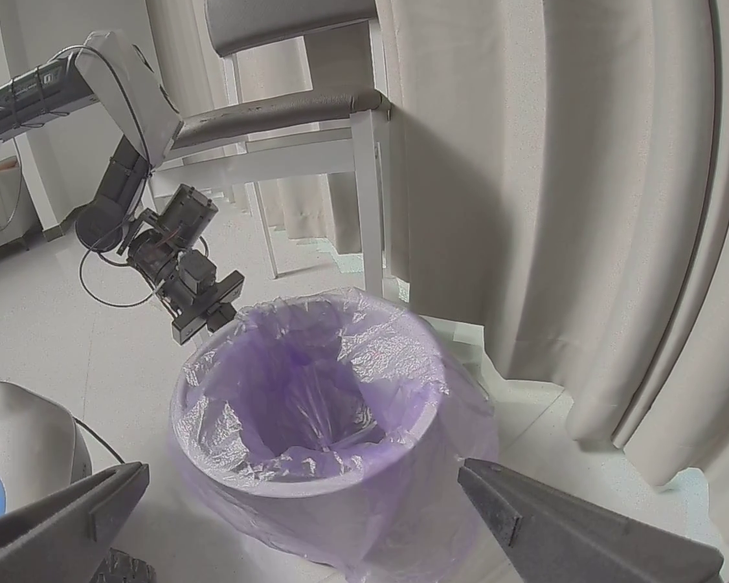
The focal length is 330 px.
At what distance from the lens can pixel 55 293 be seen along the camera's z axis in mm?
984

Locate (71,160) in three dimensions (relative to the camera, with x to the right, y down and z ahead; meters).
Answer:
(-2.359, -1.129, 2.005)

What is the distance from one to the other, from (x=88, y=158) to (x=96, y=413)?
2736 millimetres

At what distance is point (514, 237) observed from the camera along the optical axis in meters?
0.465

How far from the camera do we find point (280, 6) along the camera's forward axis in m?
0.569

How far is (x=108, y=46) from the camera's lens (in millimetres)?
223

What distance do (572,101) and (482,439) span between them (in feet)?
1.161

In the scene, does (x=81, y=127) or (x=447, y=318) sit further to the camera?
(x=81, y=127)

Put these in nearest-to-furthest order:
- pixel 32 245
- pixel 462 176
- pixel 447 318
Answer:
pixel 462 176, pixel 447 318, pixel 32 245

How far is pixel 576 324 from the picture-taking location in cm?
44.1

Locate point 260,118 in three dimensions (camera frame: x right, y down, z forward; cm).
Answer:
(-11.3, -20.0, 34.7)

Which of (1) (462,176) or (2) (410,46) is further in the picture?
(1) (462,176)

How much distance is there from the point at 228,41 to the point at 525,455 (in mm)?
962

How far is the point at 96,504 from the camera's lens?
0.051m

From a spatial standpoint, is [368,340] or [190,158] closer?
[368,340]

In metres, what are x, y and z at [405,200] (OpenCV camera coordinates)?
(0.077, -0.164, 0.608)

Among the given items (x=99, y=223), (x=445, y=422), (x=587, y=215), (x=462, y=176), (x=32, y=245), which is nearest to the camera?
(x=445, y=422)

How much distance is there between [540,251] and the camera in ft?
1.348

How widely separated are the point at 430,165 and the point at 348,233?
0.436 metres

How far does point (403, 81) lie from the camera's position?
47.7cm

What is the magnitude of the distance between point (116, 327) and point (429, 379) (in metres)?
0.880

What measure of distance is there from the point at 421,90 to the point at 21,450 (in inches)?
25.87

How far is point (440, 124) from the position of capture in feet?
1.621
